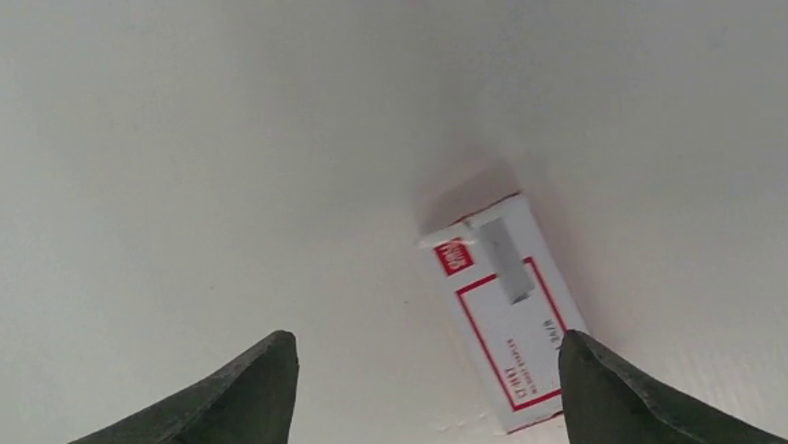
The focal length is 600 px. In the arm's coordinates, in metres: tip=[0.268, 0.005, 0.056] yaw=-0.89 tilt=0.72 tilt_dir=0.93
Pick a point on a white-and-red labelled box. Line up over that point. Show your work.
White-and-red labelled box: at (513, 307)
Spot straight below the gripper: (458, 298)
Offset right in the image ≈ 0.017 m
Offset up in the image ≈ -0.002 m
Image right, in the arm's axes = (cos(yaw), sin(yaw)) = (cos(-0.89), sin(-0.89)) = (0.629, -0.777)
Image up, in the arm's axes = (-sin(yaw), cos(yaw)) = (0.777, 0.629)
Move = offset right × image right + offset up × image up = 0.017 × (0.629, -0.777) + (-0.002) × (0.777, 0.629) = (0.009, -0.014) m
New position = tip + move = (0.268, 0.005) + (0.009, -0.014) = (0.277, -0.009) m
Distance to move = √(0.009² + (-0.014)²) = 0.017 m
Already lined up (within 0.02 m)? 0.017 < 0.02, so yes
